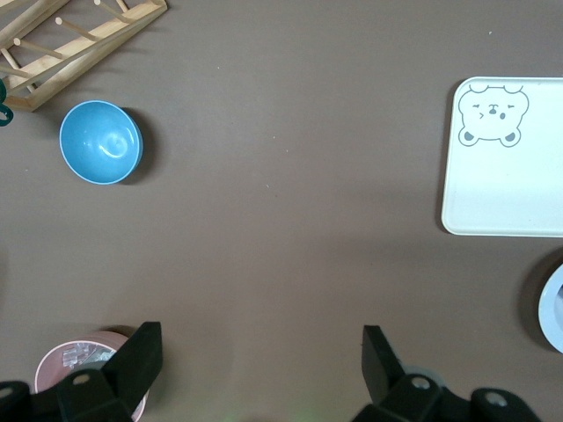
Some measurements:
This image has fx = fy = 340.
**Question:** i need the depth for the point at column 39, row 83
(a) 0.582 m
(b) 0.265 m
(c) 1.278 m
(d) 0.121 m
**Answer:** a

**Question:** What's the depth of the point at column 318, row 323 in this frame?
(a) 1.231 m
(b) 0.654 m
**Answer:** b

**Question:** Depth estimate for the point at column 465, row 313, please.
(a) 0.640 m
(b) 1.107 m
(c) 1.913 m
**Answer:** a

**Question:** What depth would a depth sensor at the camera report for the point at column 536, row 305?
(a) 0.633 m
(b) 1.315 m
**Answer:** a

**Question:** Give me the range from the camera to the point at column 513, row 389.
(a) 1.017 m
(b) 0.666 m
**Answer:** b

